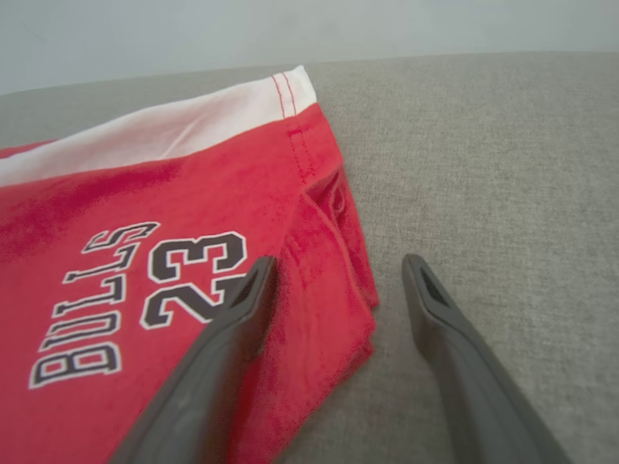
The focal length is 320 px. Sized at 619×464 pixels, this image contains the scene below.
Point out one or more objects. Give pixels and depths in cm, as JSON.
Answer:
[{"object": "garment", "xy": [66, 213], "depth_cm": 14.3}]

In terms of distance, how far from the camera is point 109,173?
15.3cm

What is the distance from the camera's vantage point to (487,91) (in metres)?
0.165

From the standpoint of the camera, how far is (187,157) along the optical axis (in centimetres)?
15.8

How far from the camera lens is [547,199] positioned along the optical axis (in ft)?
0.353

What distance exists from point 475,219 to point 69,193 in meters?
0.168

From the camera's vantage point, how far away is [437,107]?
0.519 feet

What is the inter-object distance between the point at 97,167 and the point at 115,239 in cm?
4.7

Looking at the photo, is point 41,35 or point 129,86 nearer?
point 129,86

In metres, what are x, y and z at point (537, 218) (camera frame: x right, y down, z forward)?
(0.081, -0.005, 0.103)

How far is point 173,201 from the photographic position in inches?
5.48

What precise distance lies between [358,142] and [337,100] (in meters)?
0.044

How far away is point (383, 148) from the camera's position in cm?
14.0

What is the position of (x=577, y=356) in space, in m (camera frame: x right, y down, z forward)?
(0.071, 0.033, 0.074)

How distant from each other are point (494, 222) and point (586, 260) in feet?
0.099

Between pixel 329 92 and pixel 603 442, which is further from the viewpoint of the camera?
pixel 329 92

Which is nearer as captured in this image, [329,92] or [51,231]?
[51,231]

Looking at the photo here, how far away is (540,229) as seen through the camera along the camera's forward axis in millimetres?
100
